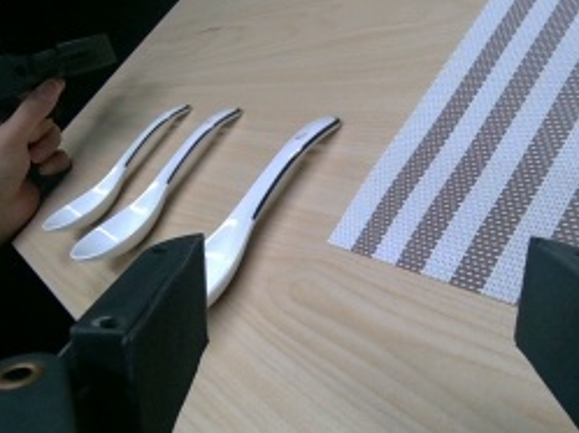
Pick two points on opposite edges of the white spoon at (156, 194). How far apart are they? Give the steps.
Physical span ≈ 12.8 cm
Endpoints: (89, 260), (241, 113)
Span in pixels = √((241 − 89)² + (260 − 113)²) = 211 px
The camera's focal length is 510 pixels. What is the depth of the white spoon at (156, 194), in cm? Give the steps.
Depth = focal length × physical span ÷ span in pixels = 510 × 12.8 ÷ 211 = 30.9 cm
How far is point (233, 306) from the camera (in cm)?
21.3
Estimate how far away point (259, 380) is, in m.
0.180
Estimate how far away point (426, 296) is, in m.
0.160
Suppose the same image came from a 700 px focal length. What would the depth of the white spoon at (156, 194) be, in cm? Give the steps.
Depth = focal length × physical span ÷ span in pixels = 700 × 12.8 ÷ 211 = 42.5 cm
